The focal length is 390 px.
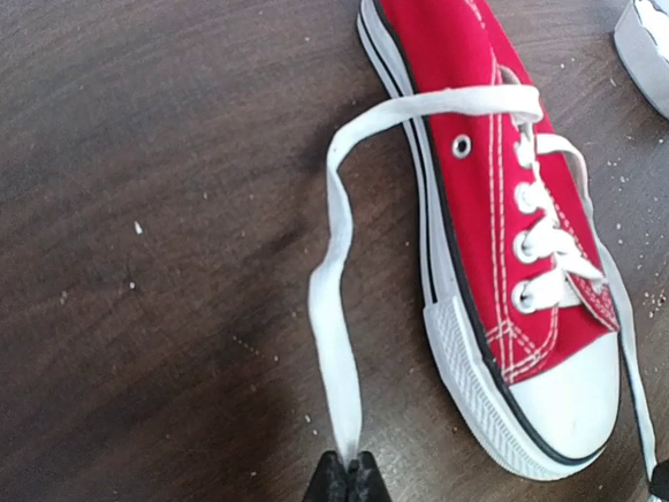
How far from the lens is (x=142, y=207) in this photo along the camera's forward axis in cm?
13.5

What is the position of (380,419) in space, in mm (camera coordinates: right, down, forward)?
(17, 63, 135)

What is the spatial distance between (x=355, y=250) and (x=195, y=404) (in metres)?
0.083

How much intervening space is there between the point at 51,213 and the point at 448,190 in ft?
0.497

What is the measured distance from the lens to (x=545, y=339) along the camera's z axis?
0.360ft

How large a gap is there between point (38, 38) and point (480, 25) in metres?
0.212

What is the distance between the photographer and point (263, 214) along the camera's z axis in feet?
0.476

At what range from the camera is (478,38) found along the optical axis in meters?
0.125

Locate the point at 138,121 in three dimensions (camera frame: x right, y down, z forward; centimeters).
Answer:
(-8.2, -5.5, 14.3)

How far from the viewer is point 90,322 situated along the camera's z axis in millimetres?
120

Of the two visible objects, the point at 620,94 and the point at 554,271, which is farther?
the point at 620,94

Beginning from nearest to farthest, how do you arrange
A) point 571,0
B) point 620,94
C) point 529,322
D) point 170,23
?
point 529,322
point 170,23
point 620,94
point 571,0

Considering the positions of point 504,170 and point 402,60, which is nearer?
point 504,170

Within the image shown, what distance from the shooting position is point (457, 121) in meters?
0.126

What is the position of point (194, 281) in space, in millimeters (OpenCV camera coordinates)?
(-51, 11, 133)

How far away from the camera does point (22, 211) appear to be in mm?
122

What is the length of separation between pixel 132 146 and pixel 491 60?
0.143 metres

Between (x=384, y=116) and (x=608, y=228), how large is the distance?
15.6cm

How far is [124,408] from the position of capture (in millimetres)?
115

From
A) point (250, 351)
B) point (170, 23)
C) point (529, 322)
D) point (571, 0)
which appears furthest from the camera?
point (571, 0)

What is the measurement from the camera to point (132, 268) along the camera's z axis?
12.9 centimetres

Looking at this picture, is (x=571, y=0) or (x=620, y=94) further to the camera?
(x=571, y=0)

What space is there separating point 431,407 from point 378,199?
8.7cm
